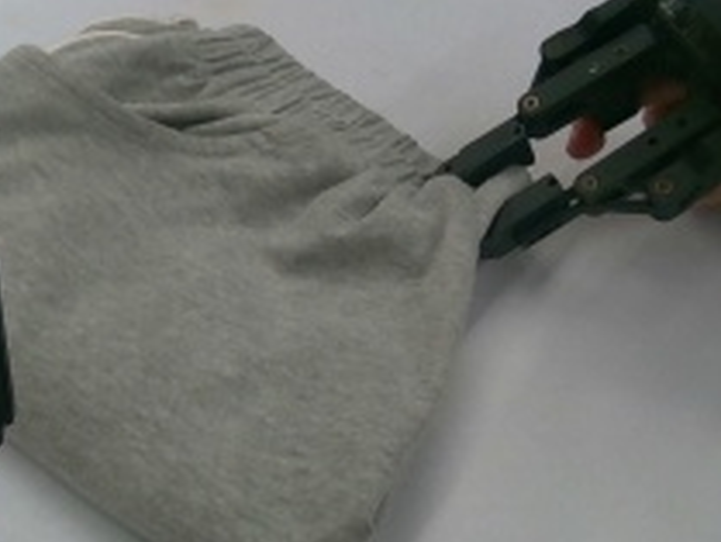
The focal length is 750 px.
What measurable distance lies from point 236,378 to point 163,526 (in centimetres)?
4.4

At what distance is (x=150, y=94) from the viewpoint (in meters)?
0.277

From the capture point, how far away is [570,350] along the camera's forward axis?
0.269 meters

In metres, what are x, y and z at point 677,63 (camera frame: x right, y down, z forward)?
(0.107, -0.071, 0.264)

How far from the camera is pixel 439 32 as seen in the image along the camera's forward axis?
408mm

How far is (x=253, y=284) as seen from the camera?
9.38 inches

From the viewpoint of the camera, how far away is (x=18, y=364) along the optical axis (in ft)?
0.645

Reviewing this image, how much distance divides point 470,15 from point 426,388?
0.900 ft

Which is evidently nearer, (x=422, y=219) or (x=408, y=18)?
(x=422, y=219)

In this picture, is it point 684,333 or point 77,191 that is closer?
point 77,191

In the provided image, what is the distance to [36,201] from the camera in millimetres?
234

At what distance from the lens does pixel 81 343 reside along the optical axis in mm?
202

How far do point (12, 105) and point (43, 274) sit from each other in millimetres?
69

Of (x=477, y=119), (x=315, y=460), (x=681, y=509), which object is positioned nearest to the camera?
(x=315, y=460)

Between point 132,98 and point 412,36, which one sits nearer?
point 132,98

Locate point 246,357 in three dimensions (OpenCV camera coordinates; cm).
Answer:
(-3.3, 2.5, 21.3)

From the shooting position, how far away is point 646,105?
0.984 feet

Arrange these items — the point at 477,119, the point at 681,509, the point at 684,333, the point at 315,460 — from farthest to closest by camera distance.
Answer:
the point at 477,119
the point at 684,333
the point at 681,509
the point at 315,460

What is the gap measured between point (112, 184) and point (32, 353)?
0.076m

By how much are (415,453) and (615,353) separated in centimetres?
8.8

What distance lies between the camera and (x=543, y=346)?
26.9 cm

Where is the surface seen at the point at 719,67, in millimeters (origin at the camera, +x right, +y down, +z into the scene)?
(112, -64, 245)

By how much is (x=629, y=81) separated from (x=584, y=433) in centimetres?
12.5
